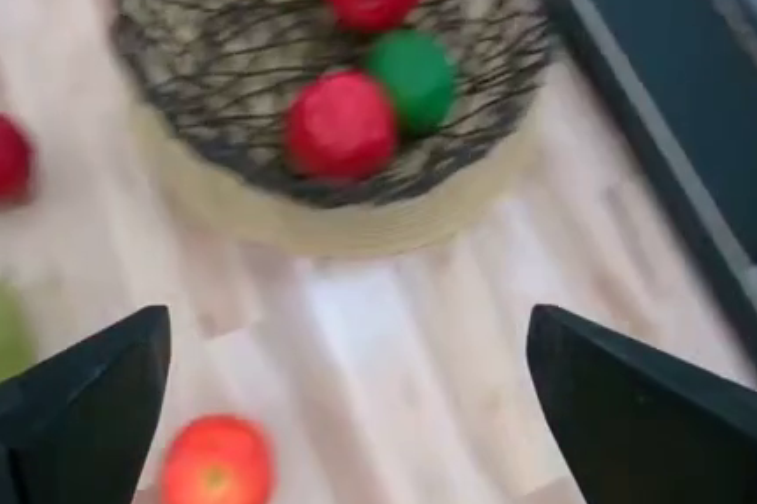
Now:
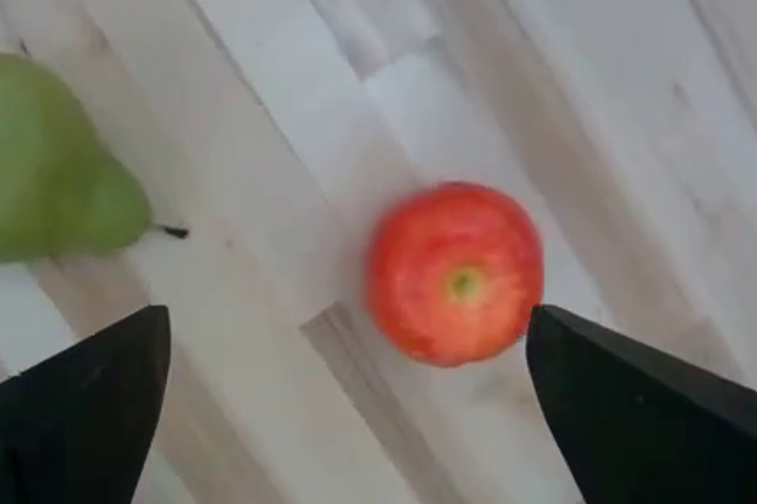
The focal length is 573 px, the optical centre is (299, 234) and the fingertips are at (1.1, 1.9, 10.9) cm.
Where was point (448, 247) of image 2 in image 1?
[212, 453]
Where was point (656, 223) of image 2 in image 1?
[388, 482]
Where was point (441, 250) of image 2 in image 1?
[207, 453]
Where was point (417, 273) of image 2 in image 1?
[190, 466]
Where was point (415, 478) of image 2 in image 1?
out of view
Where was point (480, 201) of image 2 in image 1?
[242, 429]
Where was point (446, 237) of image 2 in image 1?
[213, 446]
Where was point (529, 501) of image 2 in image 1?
out of view
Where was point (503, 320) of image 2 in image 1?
out of view
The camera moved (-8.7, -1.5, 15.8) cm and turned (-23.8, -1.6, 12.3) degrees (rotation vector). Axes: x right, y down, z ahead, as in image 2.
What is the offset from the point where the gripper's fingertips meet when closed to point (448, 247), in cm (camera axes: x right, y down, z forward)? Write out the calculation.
In image 1: (212, 453)
Lens distortion: small
Without the rotation = (212, 453) rotated by (23.8, 1.6, -12.3) degrees = (254, 217)
Shift in x = 254 − 448 = -194 px
Pixels from centre = 254 − 299 = -45 px
Depth = (focal length × move right − pixels from centre × move ahead) ÷ shift = (573 × (-8.7) − (-45) × 15.8) ÷ (-194) = (-4985.1 − (-711)) ÷ (-194) = -4274.1 ÷ (-194) = 22.0 cm
Right of the camera = (x − centre x) × depth ÷ focal length = (448 − 299) × 22.0 ÷ 573 = 5.7 cm
Down from the camera = (y − centre y) × depth ÷ focal length = (247 − 234) × 22.0 ÷ 573 = 0.5 cm
From the fingertips = (right, down, depth) − fingertips = (5.7, 0.5, 22.0) − (1.1, 1.9, 10.9) = (4.6, -1.4, 11.1) cm
If I closed now, would that point be between the fingertips? no
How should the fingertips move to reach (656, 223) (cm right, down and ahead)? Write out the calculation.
In image 1: (388, 482)
Lens distortion: small
Without the rotation = (388, 482) rotated by (23.8, 1.6, -12.3) degrees = (420, 208)
Shift in x = 420 − 656 = -236 px
Pixels from centre = 420 − 299 = 121 px
Depth = (focal length × move right − pixels from centre × move ahead) ÷ shift = (573 × (-8.7) − 121 × 15.8) ÷ (-236) = (-4985.1 − 1911.8) ÷ (-236) = -6896.9 ÷ (-236) = 29.2 cm
Right of the camera ≈ 18.4 cm
Down from the camera ≈ -0.5 cm
From the fingertips = (right, down, depth) − fingertips = (18.4, -0.5, 29.2) − (1.1, 1.9, 10.9) = (17.3, -2.4, 18.3) cm
If I closed now, would that point be between the fingertips? no
